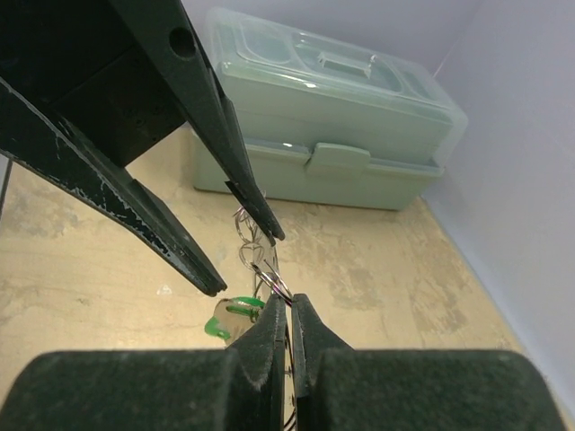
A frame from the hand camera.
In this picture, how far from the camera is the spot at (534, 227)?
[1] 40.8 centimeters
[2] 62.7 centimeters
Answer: 2
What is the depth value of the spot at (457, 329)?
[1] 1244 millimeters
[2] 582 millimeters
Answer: 2
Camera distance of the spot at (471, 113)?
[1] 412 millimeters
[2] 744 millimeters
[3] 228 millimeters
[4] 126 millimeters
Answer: 2
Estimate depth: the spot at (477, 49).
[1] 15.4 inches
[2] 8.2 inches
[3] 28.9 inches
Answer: 3
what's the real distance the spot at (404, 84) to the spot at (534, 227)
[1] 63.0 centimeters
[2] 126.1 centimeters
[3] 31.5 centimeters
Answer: 3
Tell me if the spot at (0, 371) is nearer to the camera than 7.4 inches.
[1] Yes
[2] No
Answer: 2
